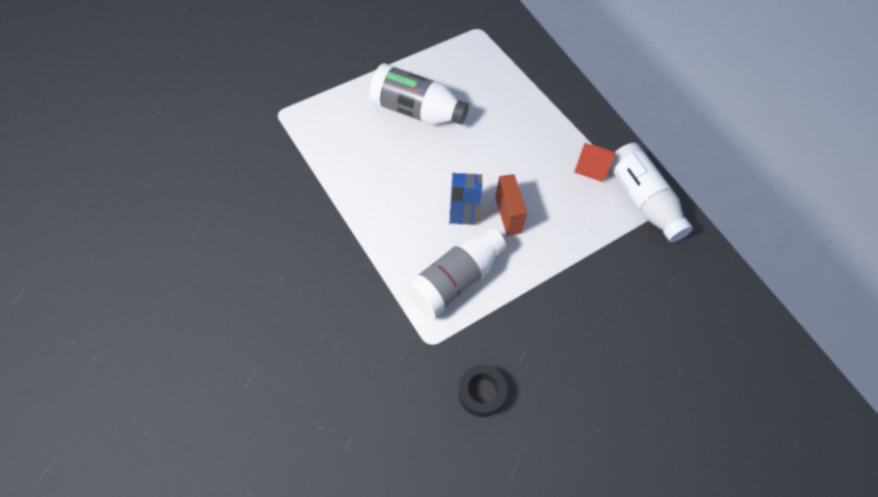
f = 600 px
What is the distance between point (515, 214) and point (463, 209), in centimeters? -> 6 cm.
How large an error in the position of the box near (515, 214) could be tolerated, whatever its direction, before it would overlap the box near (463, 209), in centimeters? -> 3 cm.
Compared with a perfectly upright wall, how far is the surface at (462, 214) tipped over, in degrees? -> 0°.
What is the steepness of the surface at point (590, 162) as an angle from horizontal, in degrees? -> 90°.
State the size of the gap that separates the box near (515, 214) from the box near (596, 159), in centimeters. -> 9 cm.
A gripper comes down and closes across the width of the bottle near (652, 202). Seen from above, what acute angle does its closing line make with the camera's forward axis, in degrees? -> 67°.
